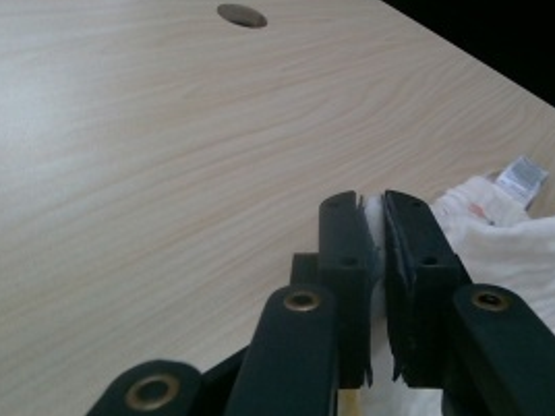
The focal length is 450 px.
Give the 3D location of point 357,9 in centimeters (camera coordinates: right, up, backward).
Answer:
(9.8, 24.5, -54.1)

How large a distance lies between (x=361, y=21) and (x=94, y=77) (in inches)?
12.96

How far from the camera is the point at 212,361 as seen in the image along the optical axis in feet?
0.633

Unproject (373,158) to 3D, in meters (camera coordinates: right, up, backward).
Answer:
(0.072, 0.037, -0.327)

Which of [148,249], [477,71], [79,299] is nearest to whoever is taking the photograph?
[79,299]

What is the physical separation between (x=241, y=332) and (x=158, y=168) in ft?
0.363

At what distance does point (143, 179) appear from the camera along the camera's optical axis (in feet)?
0.842

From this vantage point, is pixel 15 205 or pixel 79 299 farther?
pixel 15 205

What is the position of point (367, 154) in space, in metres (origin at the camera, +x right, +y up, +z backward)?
(0.067, 0.040, -0.328)

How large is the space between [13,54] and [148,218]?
0.159m

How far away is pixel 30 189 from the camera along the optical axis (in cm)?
23.3

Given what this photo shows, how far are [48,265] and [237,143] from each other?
0.135m

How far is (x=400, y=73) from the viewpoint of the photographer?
17.54 inches

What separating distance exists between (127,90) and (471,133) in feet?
0.952

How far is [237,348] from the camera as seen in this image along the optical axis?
0.655 ft

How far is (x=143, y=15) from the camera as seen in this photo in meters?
0.386

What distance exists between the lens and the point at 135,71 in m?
0.326

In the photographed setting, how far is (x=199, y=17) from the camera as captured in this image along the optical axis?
1.354ft

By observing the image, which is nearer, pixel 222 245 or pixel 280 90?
pixel 222 245

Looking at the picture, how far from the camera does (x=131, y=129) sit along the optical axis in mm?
282

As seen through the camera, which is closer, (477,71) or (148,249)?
(148,249)

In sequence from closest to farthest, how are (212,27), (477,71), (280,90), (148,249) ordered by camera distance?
(148,249) → (280,90) → (212,27) → (477,71)

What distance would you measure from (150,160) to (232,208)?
0.057 m
